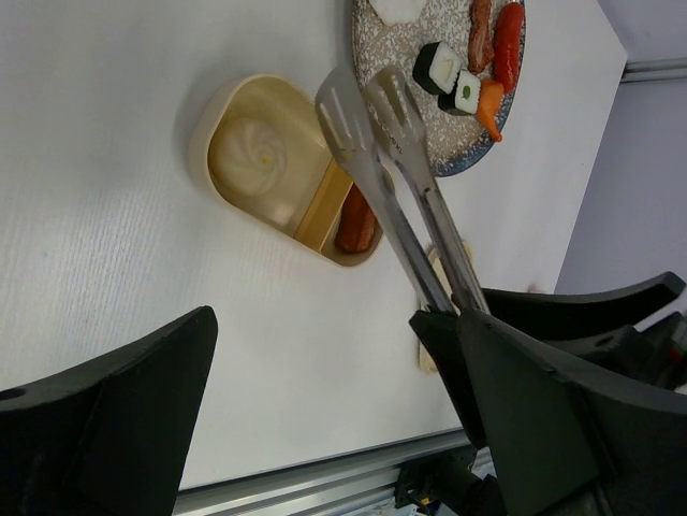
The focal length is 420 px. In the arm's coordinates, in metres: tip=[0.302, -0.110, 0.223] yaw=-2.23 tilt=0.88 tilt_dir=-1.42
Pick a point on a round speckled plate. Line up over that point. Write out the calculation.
Round speckled plate: pixel (458, 142)
Spot straight below the gripper: (156, 225)
Offset right in the picture ≈ 0.341 m
Offset up in the picture ≈ 0.063 m
Picture right, in the arm's axes = (cos(yaw), sin(yaw)) = (cos(-2.23), sin(-2.23)) = (-0.612, -0.790)
Picture up, in the arm's axes = (-sin(yaw), cos(yaw)) = (0.790, -0.612)
Move = offset right · picture right + offset up · picture up = 0.341 · (-0.612, -0.790) + 0.063 · (0.790, -0.612) = (-0.159, -0.308) m
Target = tip + move = (0.302, -0.110) + (-0.159, -0.308) = (0.143, -0.418) m
Distance to move = √((-0.159)² + (-0.308)²) = 0.347 m
Already lined up (within 0.02 m)? 0.347 ≥ 0.02, so no
